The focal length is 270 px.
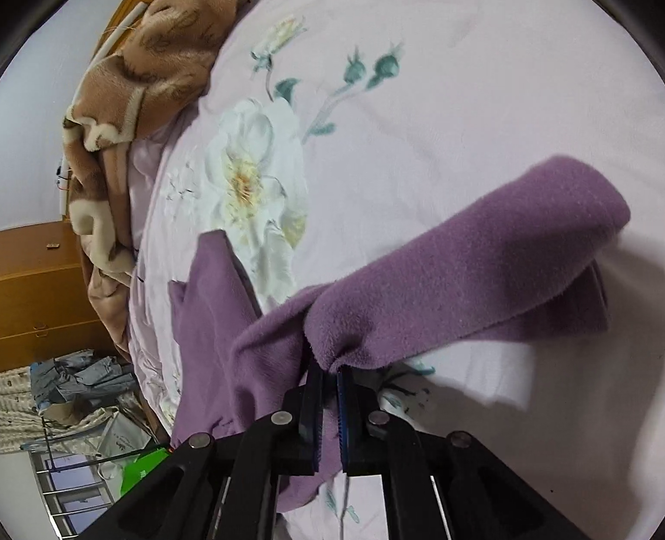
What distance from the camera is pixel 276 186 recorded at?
197 mm

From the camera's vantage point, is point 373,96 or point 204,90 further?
point 204,90

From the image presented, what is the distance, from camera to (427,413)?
119mm

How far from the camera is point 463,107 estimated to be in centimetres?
10.0

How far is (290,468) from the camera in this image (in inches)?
2.36

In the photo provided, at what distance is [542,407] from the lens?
3.11 inches

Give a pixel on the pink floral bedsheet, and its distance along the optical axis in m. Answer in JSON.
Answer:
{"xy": [418, 143], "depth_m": 0.119}

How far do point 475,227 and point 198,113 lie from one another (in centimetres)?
39.9

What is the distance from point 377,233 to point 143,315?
617 mm

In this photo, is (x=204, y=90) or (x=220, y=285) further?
(x=204, y=90)

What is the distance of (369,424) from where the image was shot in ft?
0.231

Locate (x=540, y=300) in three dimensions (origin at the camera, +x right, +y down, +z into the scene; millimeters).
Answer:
(76, 9, 75)

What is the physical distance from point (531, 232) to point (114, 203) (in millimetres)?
587

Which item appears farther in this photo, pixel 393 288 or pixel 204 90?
pixel 204 90

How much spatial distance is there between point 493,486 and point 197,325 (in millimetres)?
322

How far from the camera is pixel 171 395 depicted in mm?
528

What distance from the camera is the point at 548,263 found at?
7.0cm

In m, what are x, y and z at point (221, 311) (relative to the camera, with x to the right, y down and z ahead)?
(-0.105, 0.037, 0.236)
